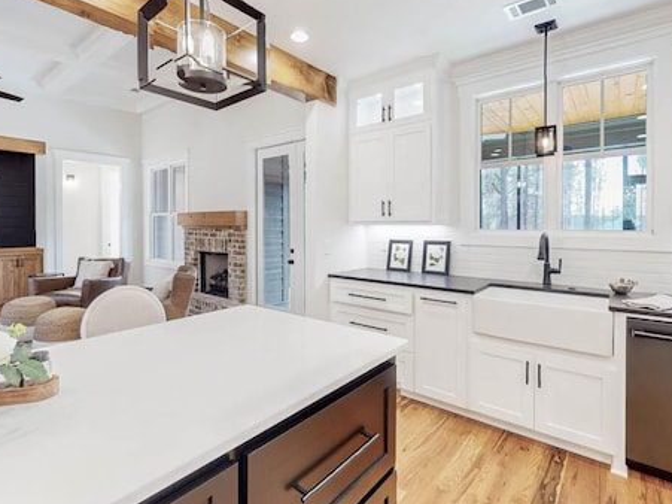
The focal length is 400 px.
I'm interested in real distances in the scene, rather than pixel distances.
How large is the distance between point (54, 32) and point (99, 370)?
13.1 ft

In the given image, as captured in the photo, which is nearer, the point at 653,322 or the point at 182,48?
the point at 182,48

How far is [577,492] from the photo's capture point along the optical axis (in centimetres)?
225

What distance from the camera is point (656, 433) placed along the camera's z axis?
2.28 metres

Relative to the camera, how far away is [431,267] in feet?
11.8

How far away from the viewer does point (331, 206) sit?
3732 mm

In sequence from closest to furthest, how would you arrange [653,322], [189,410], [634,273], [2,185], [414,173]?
[189,410], [653,322], [634,273], [414,173], [2,185]

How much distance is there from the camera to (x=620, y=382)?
2.36 meters

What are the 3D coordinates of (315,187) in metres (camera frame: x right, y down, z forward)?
(-0.20, -0.61, 3.61)

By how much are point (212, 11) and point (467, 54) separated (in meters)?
2.05

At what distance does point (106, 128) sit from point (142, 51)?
599cm

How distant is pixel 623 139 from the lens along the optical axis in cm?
289

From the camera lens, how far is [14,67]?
4.49 metres

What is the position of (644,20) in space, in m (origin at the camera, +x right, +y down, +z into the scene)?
(2.02, -1.53, 2.64)

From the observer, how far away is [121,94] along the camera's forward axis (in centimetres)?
552

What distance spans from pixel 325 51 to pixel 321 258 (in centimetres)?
177

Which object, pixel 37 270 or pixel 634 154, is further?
pixel 37 270

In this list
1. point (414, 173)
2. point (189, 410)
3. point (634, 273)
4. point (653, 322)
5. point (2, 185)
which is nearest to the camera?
point (189, 410)

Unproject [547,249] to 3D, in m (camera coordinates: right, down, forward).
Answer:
(1.53, -0.03, 2.99)

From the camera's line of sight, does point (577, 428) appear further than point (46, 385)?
Yes

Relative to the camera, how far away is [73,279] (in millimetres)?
5189

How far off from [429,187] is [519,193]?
0.72m

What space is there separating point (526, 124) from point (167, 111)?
513 cm
